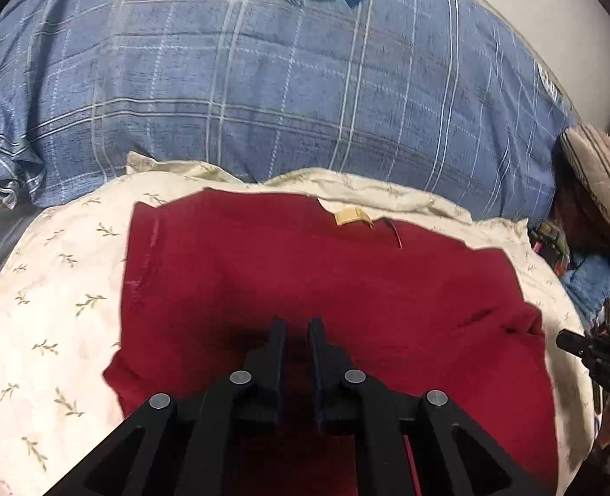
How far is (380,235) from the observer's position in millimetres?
279

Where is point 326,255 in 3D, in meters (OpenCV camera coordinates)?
(0.017, 0.006, 0.207)

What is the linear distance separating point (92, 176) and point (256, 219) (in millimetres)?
233

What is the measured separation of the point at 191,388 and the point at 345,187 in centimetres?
26.6

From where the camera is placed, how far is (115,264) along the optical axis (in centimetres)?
16.4

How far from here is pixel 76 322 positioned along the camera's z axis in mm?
124

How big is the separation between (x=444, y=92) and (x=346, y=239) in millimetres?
281

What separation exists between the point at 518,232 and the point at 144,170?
67.5 centimetres

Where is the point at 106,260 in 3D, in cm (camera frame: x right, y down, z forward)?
(-15.5, 0.8, 16.4)

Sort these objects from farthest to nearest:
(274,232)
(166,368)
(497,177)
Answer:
(497,177), (274,232), (166,368)

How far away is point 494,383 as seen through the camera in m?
0.16

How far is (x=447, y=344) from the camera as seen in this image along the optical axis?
17.1 centimetres

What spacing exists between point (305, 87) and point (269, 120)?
58 millimetres

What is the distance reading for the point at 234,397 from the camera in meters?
0.07

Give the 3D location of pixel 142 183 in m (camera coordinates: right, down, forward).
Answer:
(-0.164, -0.067, 0.227)

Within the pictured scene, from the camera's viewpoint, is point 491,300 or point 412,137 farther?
point 412,137

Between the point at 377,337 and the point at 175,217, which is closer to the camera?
the point at 377,337

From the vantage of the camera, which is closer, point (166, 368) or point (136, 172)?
point (166, 368)

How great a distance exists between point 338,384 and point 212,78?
298mm

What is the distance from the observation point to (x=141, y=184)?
0.23 m

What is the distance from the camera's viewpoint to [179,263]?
15.1cm

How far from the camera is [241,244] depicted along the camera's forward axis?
0.18 m

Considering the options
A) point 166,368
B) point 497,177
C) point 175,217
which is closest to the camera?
point 166,368
